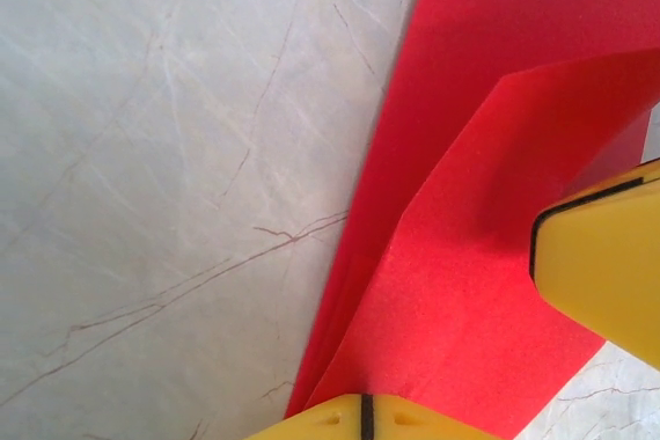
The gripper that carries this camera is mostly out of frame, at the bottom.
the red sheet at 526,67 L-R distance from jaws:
0.04 m to the right
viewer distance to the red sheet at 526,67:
0.10 m
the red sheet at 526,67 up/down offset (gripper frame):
0.06 m up
